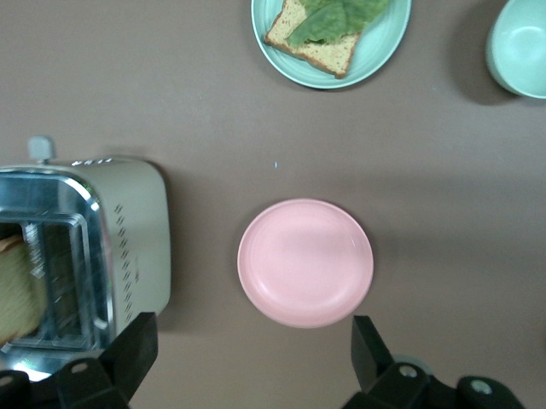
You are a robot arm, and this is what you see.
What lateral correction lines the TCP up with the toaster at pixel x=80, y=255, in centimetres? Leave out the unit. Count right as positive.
-19.5
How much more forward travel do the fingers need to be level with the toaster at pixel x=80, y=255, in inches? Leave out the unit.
7.1
